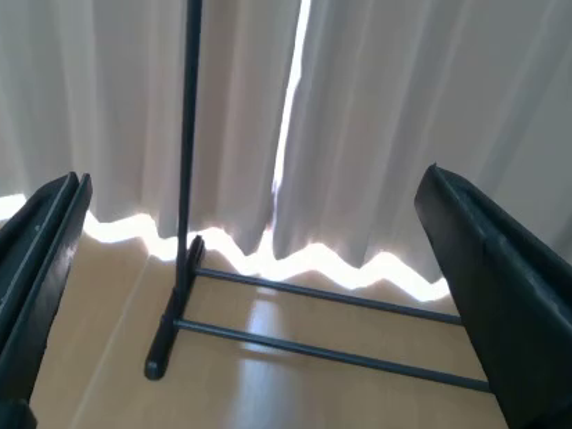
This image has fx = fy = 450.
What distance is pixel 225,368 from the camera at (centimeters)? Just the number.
90.8

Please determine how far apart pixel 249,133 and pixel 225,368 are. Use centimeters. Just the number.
50.1

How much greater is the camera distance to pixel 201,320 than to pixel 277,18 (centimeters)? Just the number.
14.4

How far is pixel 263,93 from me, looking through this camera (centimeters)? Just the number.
94.1

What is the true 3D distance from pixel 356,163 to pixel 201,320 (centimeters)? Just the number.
48.1

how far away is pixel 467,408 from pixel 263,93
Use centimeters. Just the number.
74.3

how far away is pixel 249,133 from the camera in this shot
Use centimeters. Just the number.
99.5

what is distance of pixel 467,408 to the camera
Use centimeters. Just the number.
93.4

